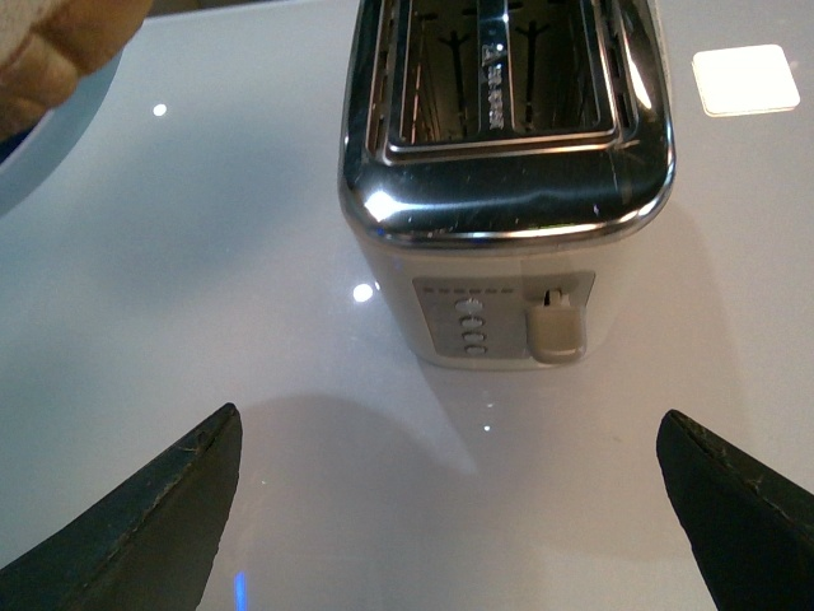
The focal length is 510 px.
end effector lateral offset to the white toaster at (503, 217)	right: 3 centimetres
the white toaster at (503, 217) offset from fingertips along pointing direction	12 centimetres
